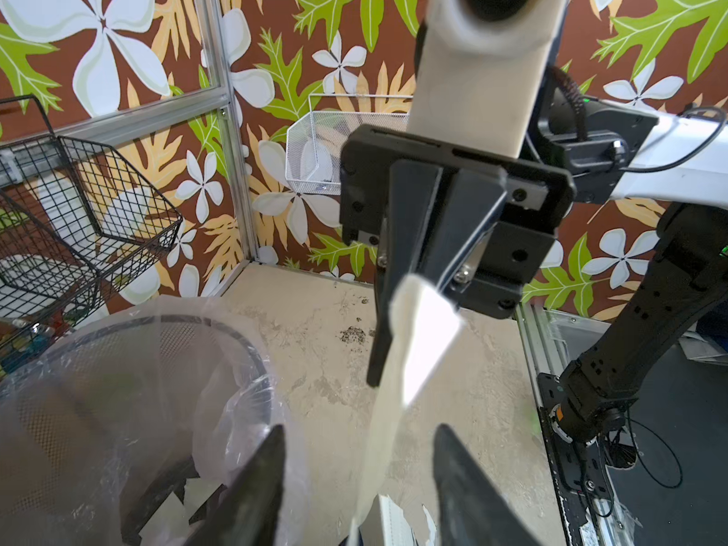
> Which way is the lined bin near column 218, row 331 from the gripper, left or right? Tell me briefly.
The lined bin near column 218, row 331 is positioned to the gripper's left.
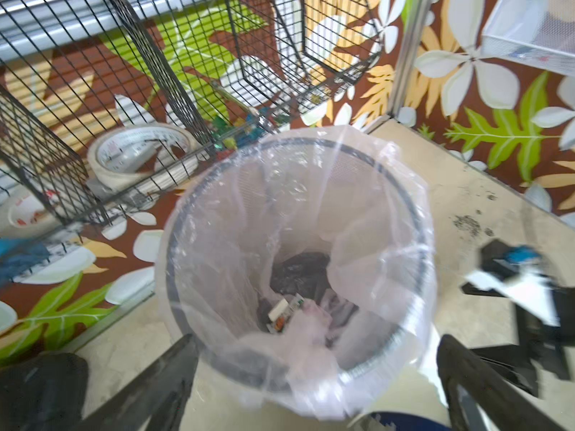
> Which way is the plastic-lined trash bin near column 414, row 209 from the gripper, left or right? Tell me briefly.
The plastic-lined trash bin near column 414, row 209 is positioned to the gripper's right.
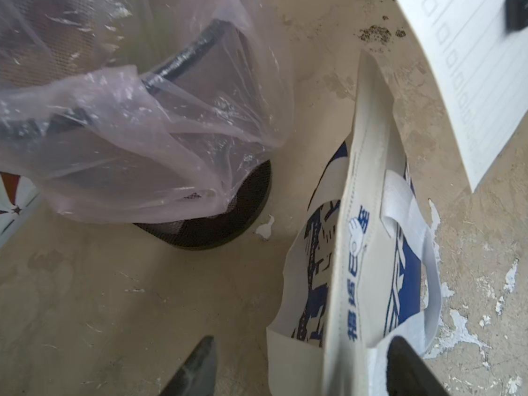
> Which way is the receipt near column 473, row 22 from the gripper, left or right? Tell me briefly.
The receipt near column 473, row 22 is positioned to the gripper's right.
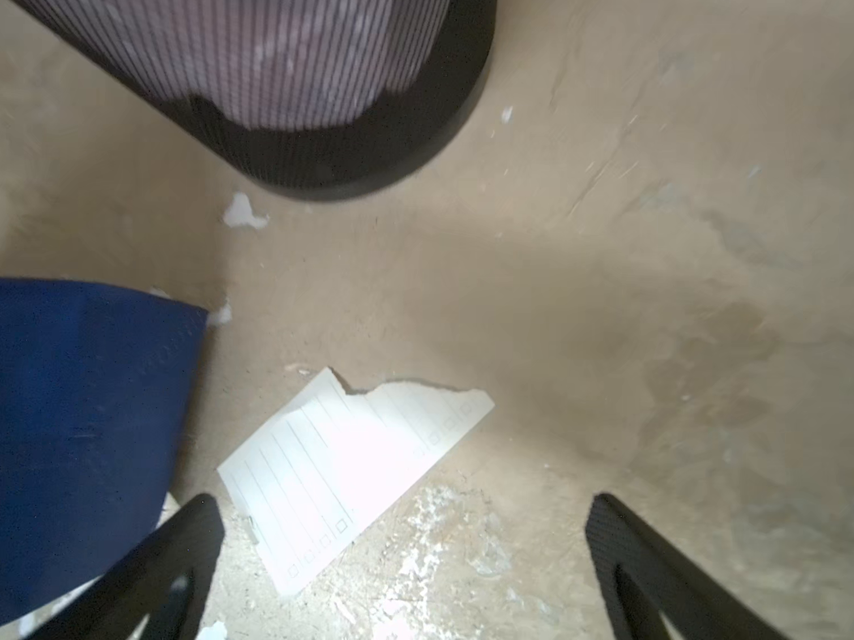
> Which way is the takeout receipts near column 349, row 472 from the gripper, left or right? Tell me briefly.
The takeout receipts near column 349, row 472 is positioned to the gripper's left.
